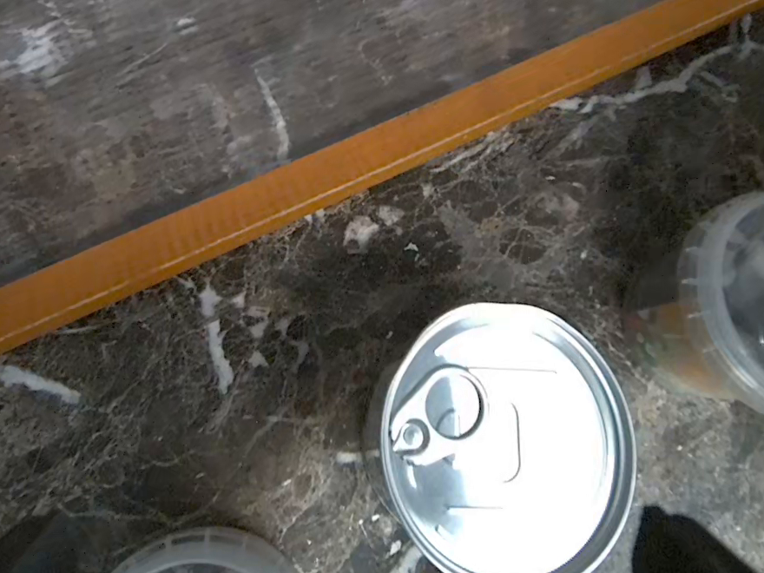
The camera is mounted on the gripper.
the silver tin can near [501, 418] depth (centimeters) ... 17.2
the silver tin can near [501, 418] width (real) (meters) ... 0.075
